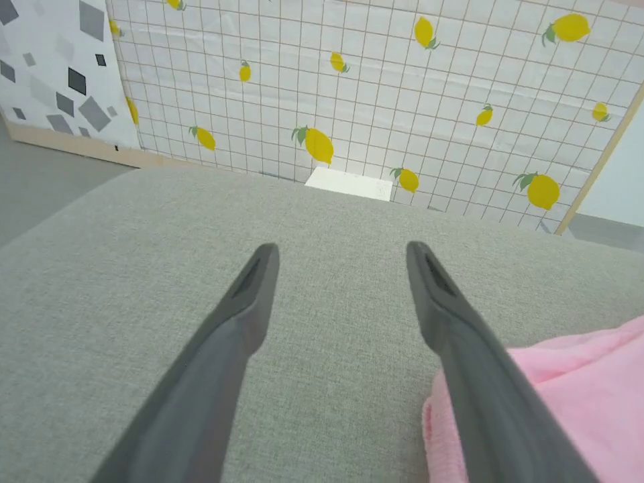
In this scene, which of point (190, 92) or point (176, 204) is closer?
point (176, 204)

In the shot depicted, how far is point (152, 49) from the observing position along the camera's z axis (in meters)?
0.813

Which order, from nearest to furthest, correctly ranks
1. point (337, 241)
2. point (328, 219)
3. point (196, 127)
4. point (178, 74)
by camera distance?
point (337, 241) < point (328, 219) < point (178, 74) < point (196, 127)

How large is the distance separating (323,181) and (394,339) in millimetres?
669

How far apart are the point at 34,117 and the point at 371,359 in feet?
4.481

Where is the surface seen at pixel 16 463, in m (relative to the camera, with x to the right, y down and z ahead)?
(-0.155, 0.113, 0.162)

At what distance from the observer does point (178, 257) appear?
28.1cm

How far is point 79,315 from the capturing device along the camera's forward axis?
23.2 centimetres

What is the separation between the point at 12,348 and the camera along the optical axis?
210mm

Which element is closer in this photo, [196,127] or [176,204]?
[176,204]

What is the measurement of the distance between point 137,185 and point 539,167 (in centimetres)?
84.2

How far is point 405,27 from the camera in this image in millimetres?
662

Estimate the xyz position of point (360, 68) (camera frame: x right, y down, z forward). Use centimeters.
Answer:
(8.7, -39.8, 73.0)

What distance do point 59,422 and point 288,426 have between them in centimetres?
12.5

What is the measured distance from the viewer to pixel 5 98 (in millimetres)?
1020

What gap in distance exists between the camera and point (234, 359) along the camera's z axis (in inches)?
2.89

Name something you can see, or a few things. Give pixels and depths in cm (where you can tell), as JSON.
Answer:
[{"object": "block", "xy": [348, 183]}, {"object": "board", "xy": [373, 86], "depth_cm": 74.8}]

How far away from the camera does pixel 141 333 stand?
22.3 cm
